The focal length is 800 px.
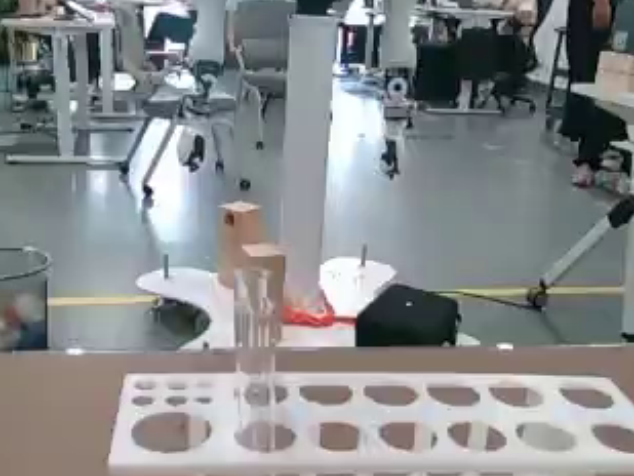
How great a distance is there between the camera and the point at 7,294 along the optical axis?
203.6cm

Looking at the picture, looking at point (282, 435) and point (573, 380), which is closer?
point (282, 435)

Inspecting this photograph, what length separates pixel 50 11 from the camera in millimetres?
4593

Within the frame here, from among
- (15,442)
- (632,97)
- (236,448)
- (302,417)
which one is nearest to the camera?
(236,448)

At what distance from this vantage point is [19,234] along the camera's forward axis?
3.18 m

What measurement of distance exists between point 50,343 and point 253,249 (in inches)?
27.95

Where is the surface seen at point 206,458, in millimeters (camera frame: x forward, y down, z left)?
(282, 81, 41)

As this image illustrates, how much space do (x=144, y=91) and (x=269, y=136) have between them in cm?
166.2

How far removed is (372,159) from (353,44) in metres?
3.30

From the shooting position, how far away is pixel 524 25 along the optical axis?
21.901ft

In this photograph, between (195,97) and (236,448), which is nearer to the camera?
(236,448)

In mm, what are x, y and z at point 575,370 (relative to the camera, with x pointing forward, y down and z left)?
(601, 100, -193)

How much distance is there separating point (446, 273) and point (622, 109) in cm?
92.1

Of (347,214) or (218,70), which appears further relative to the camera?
(347,214)

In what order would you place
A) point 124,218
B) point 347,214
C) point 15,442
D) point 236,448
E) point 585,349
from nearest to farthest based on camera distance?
1. point 236,448
2. point 15,442
3. point 585,349
4. point 124,218
5. point 347,214

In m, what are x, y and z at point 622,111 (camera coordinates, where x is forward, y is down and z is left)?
(2.351, -0.349, -0.859)

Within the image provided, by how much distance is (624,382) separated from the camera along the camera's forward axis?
0.58 m

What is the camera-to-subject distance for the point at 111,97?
18.881ft

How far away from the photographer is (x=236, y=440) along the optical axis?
0.973ft

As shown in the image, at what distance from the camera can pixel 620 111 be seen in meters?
2.36

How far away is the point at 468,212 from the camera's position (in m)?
3.88

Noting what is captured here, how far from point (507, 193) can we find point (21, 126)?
3.17 metres

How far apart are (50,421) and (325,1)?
1703 mm
